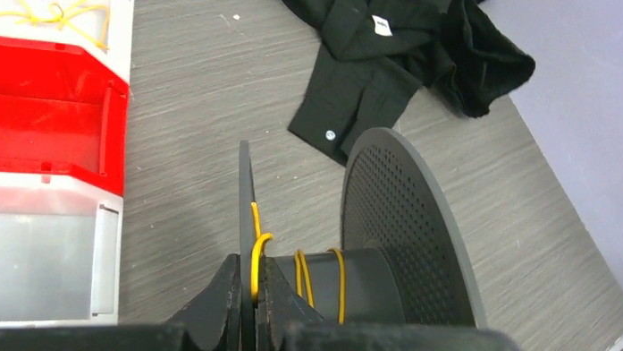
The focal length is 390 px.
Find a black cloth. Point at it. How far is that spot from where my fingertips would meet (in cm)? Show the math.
Where the fingertips would meet: at (249, 263), depth ≈ 14.9 cm
Black cloth: at (446, 51), depth ≈ 51.1 cm
Forward = object depth - fingertip depth = 51.1 - 14.9 = 36.2 cm
Right of the fingertips ≈ 25.7 cm
Down from the fingertips ≈ -23.9 cm
Straight-line distance = sqrt(forward^2 + right^2 + down^2) = sqrt(36.2^2 + 25.7^2 + (-23.9)^2) = 50.4 cm
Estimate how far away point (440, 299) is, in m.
0.128
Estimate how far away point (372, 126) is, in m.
0.495
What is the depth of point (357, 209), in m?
0.195
